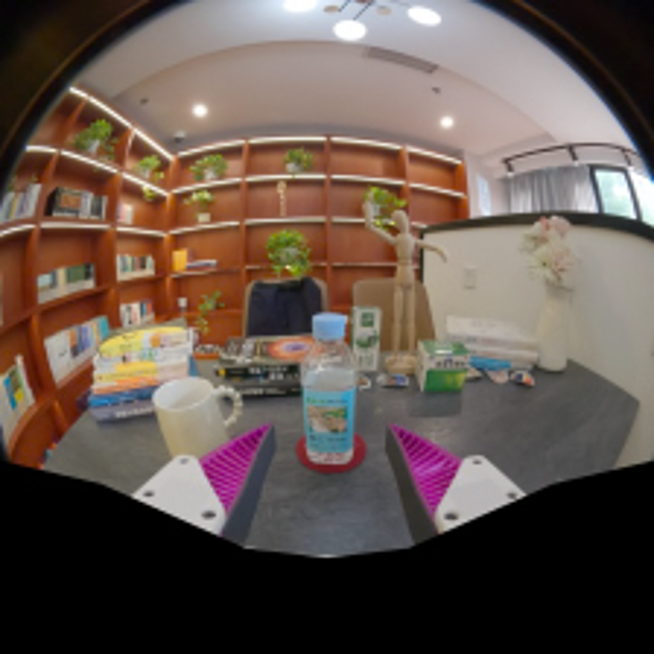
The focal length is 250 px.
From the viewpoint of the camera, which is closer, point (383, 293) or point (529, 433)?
point (529, 433)

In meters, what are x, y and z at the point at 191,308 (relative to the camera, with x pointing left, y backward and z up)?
(1.431, -2.383, 0.183)

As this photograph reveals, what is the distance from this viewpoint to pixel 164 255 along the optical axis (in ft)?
6.796

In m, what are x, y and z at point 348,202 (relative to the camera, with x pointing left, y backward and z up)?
(-0.199, -2.304, 1.206)

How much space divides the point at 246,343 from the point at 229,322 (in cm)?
202.1

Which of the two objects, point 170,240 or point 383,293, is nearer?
point 383,293

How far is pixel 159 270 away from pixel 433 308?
251.0 cm

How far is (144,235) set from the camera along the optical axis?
69.07 inches

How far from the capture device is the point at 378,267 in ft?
8.330

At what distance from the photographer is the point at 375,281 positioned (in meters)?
1.124

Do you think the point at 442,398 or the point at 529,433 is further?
the point at 442,398

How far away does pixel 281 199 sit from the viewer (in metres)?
2.134

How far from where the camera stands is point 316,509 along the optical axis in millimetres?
199

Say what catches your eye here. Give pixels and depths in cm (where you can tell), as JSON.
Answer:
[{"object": "white mug", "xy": [191, 416], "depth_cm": 22.9}, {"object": "clear plastic water bottle", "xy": [331, 395]}, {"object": "dark grey table", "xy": [322, 503], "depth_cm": 20.7}]

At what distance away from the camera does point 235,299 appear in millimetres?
2426

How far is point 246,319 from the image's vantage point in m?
1.052

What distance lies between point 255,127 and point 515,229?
2384mm

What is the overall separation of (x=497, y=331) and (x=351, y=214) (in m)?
2.150
